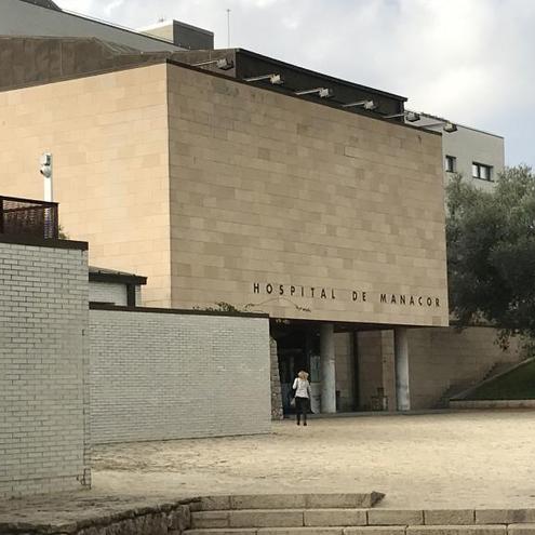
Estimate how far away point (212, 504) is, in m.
13.484
